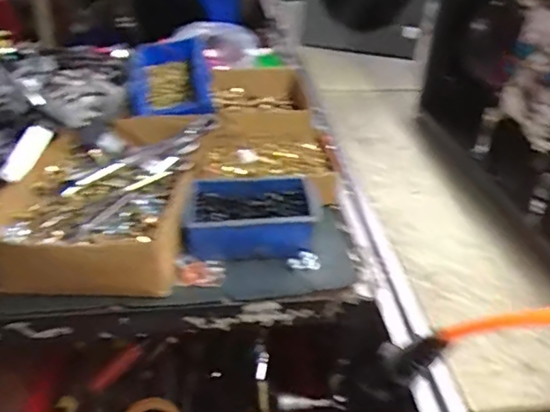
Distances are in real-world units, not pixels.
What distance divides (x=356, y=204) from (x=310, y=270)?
0.186m

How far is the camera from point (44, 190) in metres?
0.580

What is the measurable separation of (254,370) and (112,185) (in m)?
0.427

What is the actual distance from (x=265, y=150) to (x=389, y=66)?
17.89 inches

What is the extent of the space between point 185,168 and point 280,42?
0.654 m

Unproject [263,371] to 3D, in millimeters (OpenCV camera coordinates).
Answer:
(-20, 278, 868)

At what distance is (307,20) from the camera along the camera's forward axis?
1117 mm

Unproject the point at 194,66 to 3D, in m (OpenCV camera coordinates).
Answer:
(-0.118, -0.203, 0.751)

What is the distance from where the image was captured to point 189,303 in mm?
509

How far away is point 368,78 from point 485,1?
0.902 ft

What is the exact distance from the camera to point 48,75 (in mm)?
772

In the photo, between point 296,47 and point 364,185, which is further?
point 296,47

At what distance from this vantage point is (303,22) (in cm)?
112.0

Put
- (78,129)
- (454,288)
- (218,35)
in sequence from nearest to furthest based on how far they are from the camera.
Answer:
(454,288), (78,129), (218,35)

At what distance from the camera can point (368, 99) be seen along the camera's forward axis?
3.124ft

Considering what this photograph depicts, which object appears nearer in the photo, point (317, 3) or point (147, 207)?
point (147, 207)

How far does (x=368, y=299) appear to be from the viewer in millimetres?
517

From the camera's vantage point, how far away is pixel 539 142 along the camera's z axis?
2.024ft

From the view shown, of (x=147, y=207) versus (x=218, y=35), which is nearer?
(x=147, y=207)

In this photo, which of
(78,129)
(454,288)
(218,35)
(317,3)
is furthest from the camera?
(317,3)

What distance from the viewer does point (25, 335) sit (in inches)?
19.17

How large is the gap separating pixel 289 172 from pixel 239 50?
14.80 inches

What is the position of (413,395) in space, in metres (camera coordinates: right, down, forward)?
(0.116, 0.159, 0.434)
